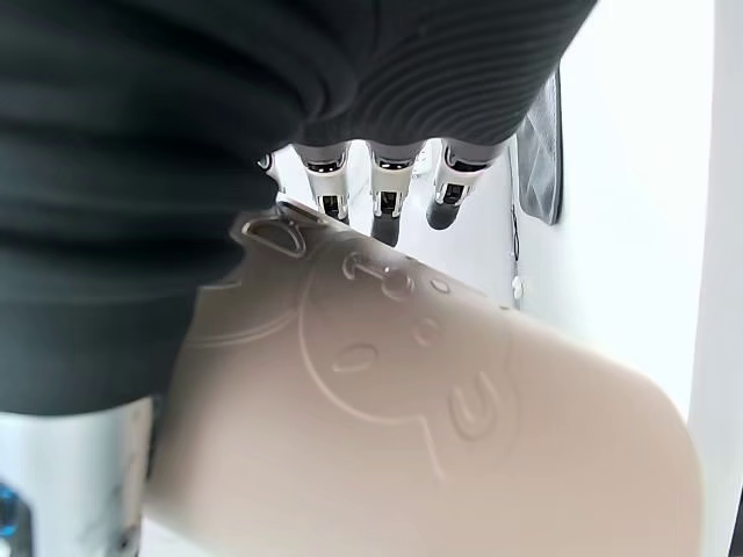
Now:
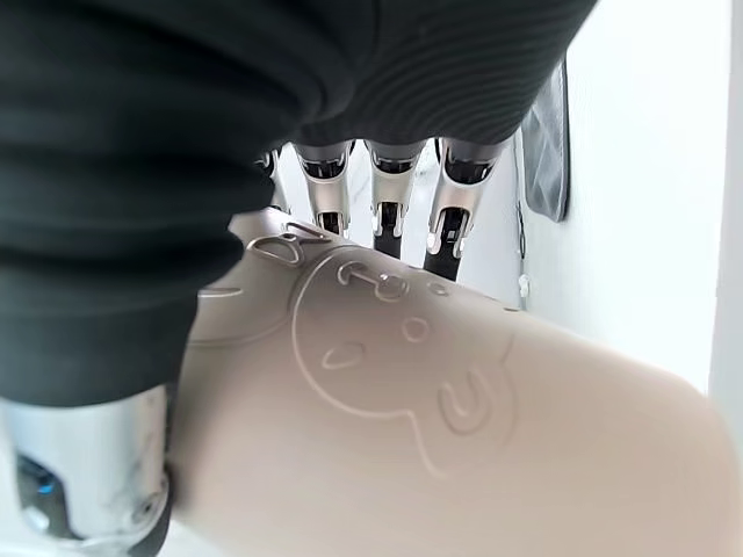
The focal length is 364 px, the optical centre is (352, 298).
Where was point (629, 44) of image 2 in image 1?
[620, 55]
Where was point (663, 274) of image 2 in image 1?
[649, 275]
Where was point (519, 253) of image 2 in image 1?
[513, 255]
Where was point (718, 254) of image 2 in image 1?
[700, 257]
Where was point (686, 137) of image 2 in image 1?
[672, 145]
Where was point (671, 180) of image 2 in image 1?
[657, 186]
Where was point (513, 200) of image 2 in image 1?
[508, 203]
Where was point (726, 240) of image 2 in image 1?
[708, 244]
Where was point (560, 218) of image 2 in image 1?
[553, 221]
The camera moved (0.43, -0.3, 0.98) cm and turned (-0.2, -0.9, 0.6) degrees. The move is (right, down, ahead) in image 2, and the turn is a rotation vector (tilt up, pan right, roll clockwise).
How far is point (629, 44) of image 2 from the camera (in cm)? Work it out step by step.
Same point in image 1: (620, 55)
Lens distortion: small
With the camera's turn undone = (620, 55) rotated by (0.2, 0.9, -0.6) degrees = (627, 47)
Parallax in y = 47 − 44 = 3 px, too small to triangulate
Estimated depth ≈ 30.7 cm
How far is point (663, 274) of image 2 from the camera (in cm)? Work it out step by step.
Same point in image 1: (649, 275)
Lens distortion: small
With the camera's turn undone = (649, 275) rotated by (0.2, 0.9, -0.6) degrees = (658, 270)
Parallax in x = 658 − 663 = -5 px, too small to triangulate
Estimated depth ≈ 27.8 cm
